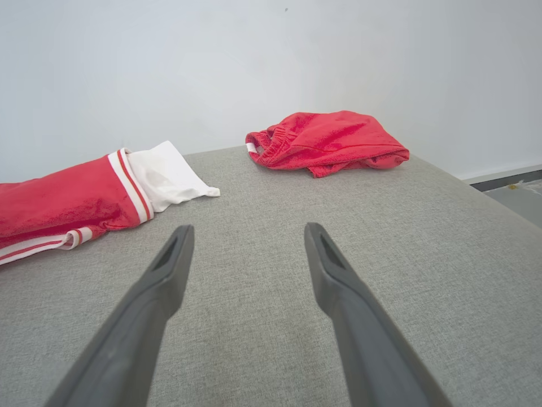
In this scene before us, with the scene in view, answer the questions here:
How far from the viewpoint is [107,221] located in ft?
0.859

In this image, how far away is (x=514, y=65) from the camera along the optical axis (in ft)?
2.412

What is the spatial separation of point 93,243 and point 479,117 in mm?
951

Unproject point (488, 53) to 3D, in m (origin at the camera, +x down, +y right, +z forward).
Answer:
(-0.369, 0.536, 0.703)

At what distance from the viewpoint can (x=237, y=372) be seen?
0.159 meters

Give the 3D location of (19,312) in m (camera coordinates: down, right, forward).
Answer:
(0.084, -0.196, 0.194)

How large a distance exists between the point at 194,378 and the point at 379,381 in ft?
0.459

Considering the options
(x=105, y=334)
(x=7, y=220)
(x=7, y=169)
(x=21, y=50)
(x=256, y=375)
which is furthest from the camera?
(x=7, y=169)

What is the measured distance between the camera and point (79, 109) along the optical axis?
55.1cm

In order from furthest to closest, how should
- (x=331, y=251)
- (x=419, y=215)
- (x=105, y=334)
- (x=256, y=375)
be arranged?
1. (x=419, y=215)
2. (x=256, y=375)
3. (x=331, y=251)
4. (x=105, y=334)

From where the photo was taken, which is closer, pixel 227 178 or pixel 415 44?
pixel 227 178

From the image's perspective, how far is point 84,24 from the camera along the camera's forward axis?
1.630 feet

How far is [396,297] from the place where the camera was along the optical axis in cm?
19.7

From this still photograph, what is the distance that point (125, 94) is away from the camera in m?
0.561

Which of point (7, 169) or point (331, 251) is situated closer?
point (331, 251)

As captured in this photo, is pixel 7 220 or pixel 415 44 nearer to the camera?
pixel 7 220

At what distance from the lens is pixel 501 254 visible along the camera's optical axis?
23.2 centimetres

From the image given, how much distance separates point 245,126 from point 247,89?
0.256 feet

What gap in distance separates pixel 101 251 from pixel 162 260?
0.199 m

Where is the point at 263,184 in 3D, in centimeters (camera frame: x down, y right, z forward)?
(-2.3, -0.9, 34.0)

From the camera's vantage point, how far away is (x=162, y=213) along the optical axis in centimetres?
29.5

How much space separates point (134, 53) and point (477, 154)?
93.7cm

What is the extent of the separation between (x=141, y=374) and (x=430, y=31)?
82.5cm
